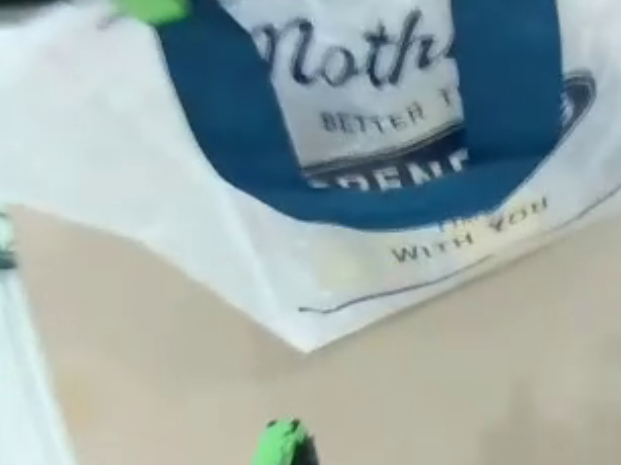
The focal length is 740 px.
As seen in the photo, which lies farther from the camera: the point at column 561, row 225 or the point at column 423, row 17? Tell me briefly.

The point at column 561, row 225, by depth.

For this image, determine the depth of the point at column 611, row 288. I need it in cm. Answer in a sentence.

It's 39.1 centimetres away.

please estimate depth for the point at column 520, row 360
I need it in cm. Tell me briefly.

About 40.3 centimetres from the camera.

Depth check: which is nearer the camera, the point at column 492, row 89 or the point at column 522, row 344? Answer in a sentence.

The point at column 492, row 89 is the nearer one.

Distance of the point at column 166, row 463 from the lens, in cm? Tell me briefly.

48.4 centimetres, roughly.

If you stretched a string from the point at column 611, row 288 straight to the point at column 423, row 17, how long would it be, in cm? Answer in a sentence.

I'd say 23.1 centimetres.

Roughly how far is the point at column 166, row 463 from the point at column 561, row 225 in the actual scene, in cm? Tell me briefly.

Approximately 30.3 centimetres.

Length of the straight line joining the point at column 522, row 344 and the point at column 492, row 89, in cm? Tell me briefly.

Around 19.6 centimetres, point to point.

